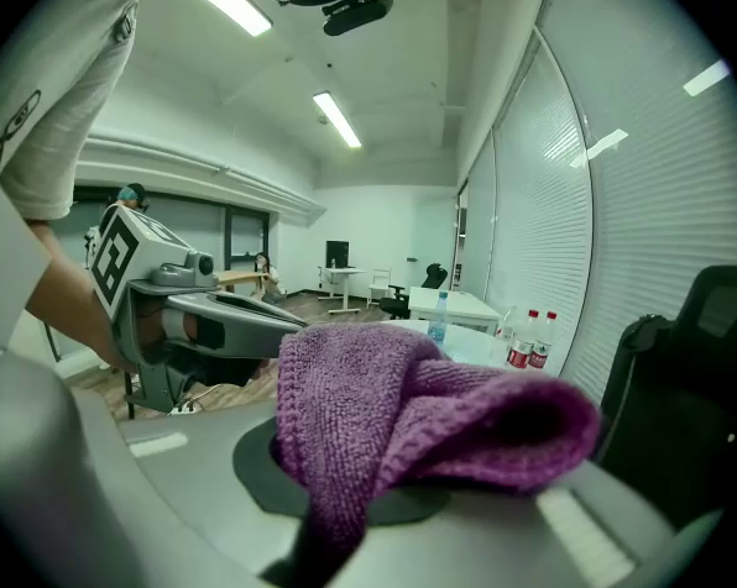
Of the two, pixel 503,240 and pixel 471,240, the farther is pixel 471,240.
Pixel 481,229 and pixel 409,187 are 2.2 m apart.
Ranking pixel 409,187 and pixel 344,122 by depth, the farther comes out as pixel 409,187.
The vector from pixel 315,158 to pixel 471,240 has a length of 4.0 m.
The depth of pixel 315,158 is 3.9 m.
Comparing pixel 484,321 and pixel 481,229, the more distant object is pixel 481,229.
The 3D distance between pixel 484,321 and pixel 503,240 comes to 0.7 m.
